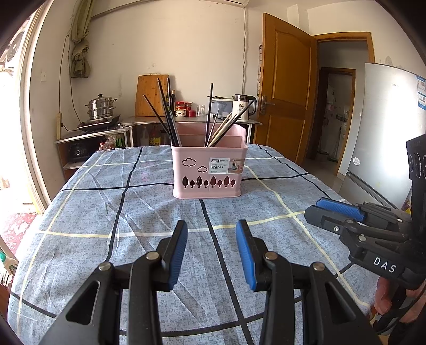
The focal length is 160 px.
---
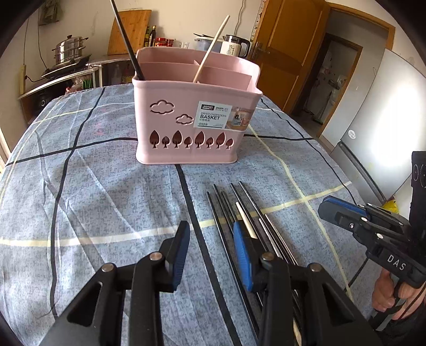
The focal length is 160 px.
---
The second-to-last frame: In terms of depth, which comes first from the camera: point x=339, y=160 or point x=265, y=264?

point x=265, y=264

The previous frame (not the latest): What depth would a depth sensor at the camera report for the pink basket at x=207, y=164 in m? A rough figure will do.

0.3

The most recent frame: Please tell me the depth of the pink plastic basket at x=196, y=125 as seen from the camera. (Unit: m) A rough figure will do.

0.2

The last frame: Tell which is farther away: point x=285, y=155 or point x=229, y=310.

point x=285, y=155

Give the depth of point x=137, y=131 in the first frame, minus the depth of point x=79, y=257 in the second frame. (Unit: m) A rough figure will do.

1.3

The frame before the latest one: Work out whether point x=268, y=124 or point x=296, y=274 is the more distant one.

point x=268, y=124

